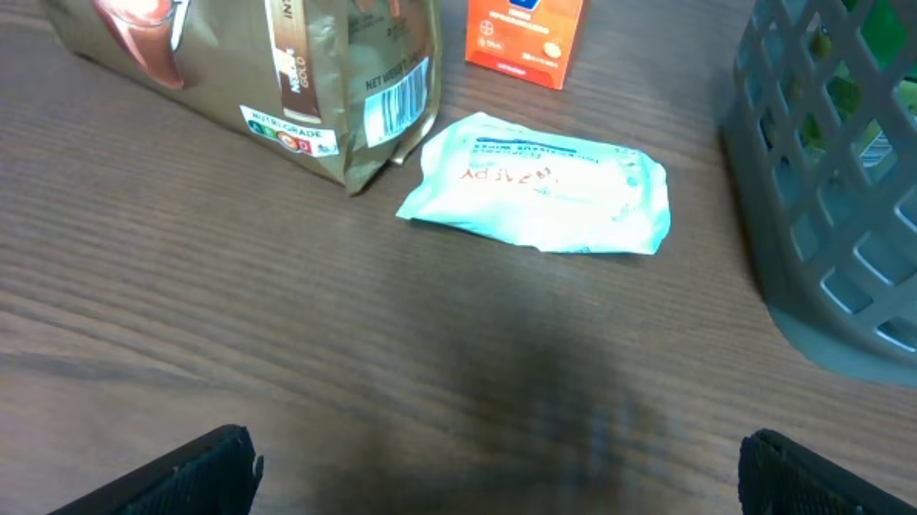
**in gripper-cam coordinates, is the orange box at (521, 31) an up move or a down move?**
Up

**left/right distance from the fingertips to the orange box
(in cm)**
1.5 centimetres to the right

**In this image, is the light blue packet less than 30 centimetres from the tips of the fingers?**
Yep

**Along the gripper's pointing direction, how far is the fingertip plane from the orange box? (in cm)**
26.6 centimetres

